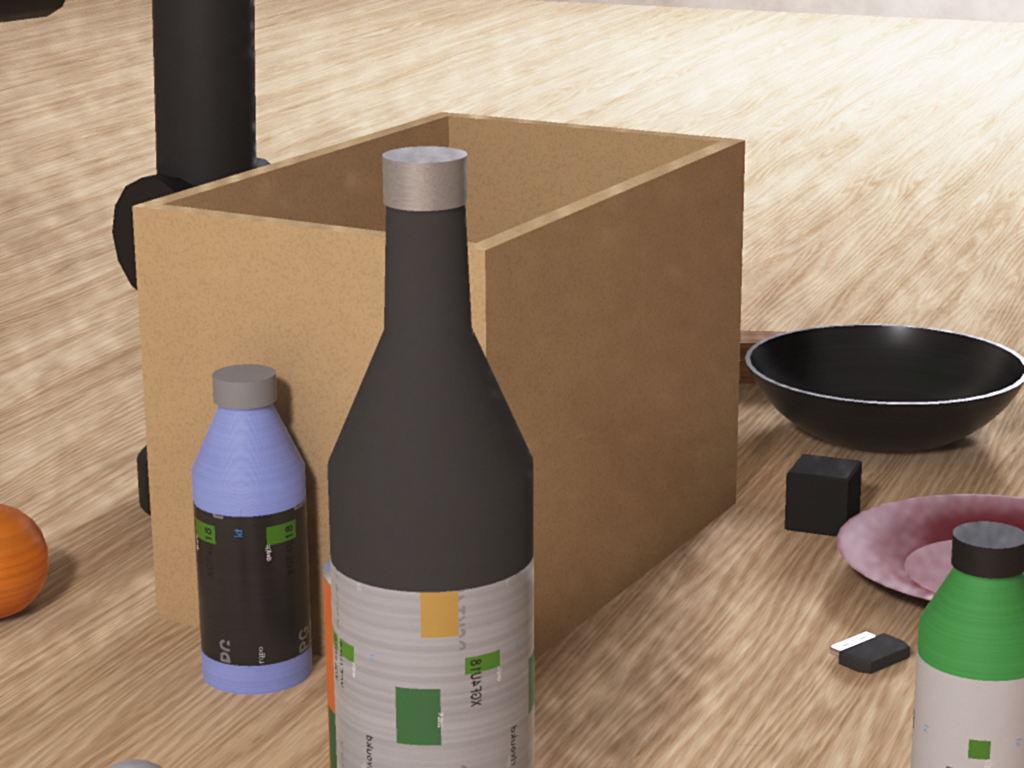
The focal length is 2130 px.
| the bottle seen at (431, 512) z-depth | 75 centimeters |
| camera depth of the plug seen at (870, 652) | 105 centimeters |
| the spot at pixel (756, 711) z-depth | 100 centimeters |
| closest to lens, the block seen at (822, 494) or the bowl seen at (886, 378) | the block |
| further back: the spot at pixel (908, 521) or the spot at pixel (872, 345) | the spot at pixel (872, 345) |
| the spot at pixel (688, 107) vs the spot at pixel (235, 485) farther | the spot at pixel (688, 107) |
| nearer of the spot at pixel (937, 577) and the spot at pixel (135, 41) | the spot at pixel (937, 577) |
